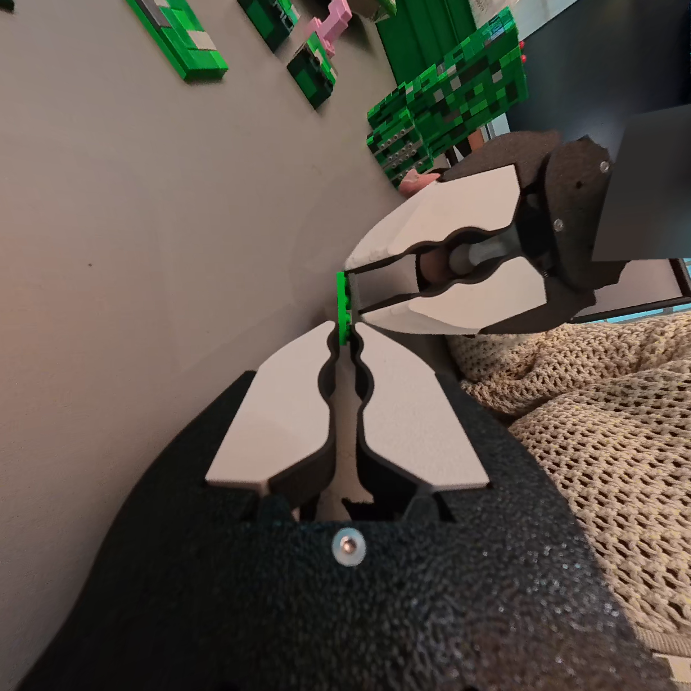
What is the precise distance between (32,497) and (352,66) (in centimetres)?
45.9

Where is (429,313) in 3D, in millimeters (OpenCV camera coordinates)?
(36, -14, 125)

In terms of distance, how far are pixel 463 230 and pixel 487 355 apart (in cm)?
23.0

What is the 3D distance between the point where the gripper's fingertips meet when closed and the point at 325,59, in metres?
0.240

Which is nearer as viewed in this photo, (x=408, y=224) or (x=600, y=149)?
(x=408, y=224)

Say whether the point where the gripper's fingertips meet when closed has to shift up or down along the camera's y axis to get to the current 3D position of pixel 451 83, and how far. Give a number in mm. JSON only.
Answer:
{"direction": "up", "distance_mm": 238}

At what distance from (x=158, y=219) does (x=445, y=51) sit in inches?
22.97

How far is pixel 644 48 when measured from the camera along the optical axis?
1799 mm

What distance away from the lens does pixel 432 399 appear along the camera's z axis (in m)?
0.085

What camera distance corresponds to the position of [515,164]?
13.5 centimetres

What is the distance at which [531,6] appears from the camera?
265.9 centimetres

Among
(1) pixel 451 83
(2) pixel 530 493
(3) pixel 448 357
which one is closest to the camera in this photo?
(2) pixel 530 493

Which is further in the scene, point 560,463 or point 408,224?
point 560,463

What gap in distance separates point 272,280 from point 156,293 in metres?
0.057

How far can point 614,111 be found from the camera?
2.000m

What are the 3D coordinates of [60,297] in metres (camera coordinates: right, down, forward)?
(-0.080, -0.014, 0.082)

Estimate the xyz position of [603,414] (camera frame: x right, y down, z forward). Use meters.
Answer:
(0.196, 0.052, 0.220)

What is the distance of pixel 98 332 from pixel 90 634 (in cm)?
7.4

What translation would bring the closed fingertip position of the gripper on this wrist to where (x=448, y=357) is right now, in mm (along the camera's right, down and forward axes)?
(128, 24, 218)

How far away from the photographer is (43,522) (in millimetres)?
69

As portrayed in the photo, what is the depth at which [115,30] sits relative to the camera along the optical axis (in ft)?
0.376

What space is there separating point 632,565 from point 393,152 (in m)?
0.385

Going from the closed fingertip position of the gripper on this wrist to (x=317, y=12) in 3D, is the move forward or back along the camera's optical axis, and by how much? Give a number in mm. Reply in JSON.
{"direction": "forward", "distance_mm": 147}

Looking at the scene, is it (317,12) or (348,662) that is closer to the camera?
(348,662)

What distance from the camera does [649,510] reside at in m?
0.171

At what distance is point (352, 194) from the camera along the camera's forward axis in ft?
0.832

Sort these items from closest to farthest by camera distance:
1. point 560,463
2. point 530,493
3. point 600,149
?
point 530,493
point 600,149
point 560,463
